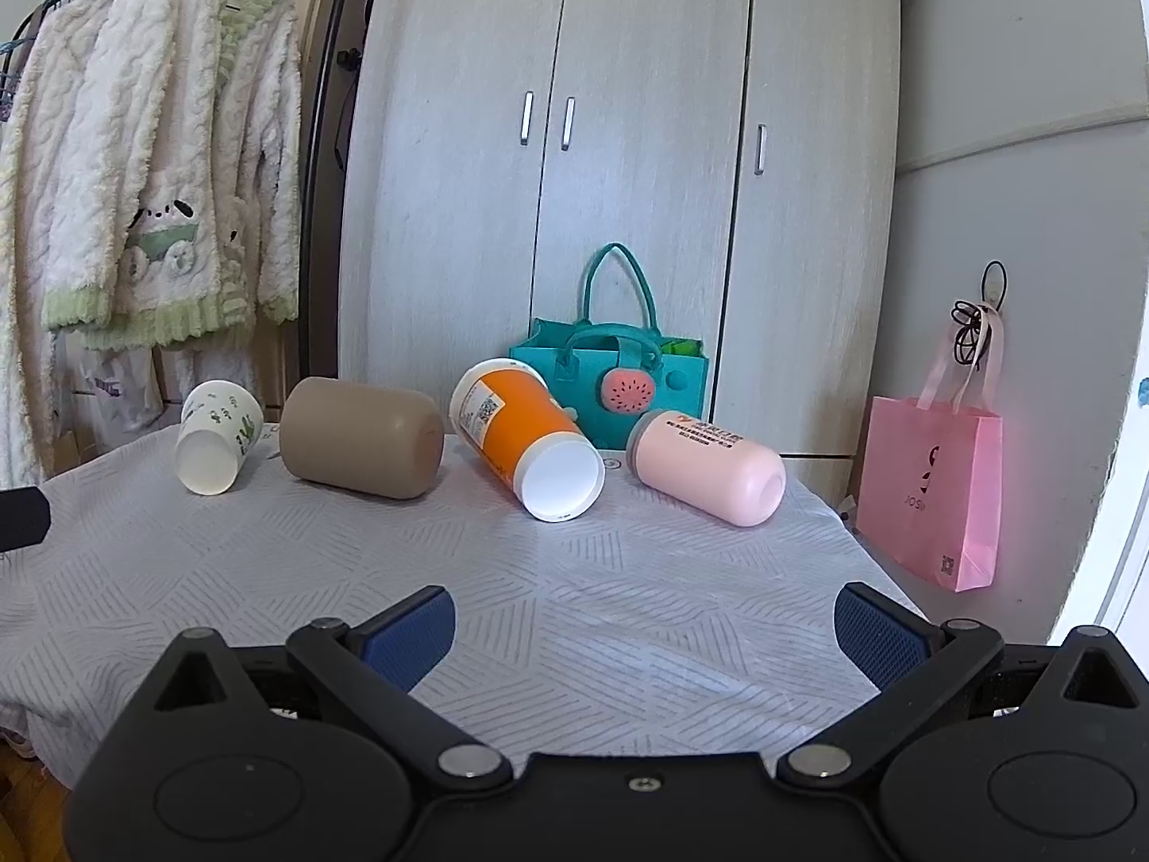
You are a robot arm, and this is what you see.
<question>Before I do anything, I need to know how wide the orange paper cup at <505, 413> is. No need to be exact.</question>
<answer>6 centimeters</answer>
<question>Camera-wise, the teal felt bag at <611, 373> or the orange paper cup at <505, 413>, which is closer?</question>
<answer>the orange paper cup</answer>
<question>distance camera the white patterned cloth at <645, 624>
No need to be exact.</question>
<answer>28 centimeters</answer>
